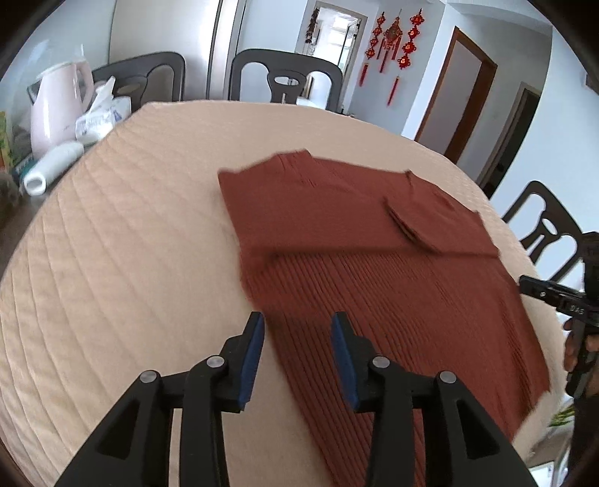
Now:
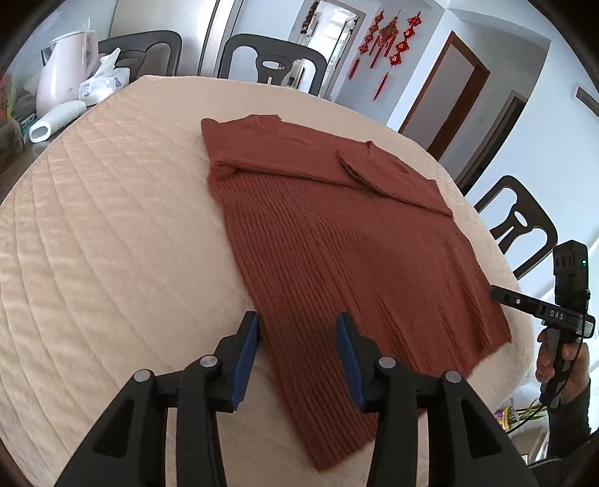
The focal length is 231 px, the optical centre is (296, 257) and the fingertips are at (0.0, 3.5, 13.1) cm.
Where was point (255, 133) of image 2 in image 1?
[284, 184]
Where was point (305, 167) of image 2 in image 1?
[353, 234]
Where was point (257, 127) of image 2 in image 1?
[287, 173]
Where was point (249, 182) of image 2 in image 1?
[290, 272]
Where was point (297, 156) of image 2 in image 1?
[343, 215]
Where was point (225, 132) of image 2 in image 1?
[249, 189]
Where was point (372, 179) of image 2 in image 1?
[426, 235]
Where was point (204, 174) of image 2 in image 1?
[231, 257]
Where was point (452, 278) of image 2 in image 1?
[505, 341]
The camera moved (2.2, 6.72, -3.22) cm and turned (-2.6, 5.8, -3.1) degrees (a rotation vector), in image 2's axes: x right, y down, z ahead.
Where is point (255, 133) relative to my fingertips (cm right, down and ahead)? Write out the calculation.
Same point in image 1: (284, 184)
Lens distortion: too large to triangulate
Estimated depth ≈ 25.5 cm
Right of the camera ≈ -5.1 cm
Down from the camera ≈ -15.4 cm
Offset = (right, down, depth) - fingertips = (-5.1, -15.4, 25.5) - (0.0, 3.5, 13.1) = (-5.1, -18.9, 12.4) cm
Would the fingertips close on that exact spot? no
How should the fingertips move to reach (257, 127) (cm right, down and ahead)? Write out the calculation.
Same point in image 1: (287, 173)
Lens distortion: too large to triangulate
Estimated depth ≈ 26.9 cm
Right of the camera ≈ -5.1 cm
Down from the camera ≈ -17.3 cm
Offset = (right, down, depth) - fingertips = (-5.1, -17.3, 26.9) - (0.0, 3.5, 13.1) = (-5.1, -20.8, 13.8) cm
Would the fingertips close on that exact spot? no
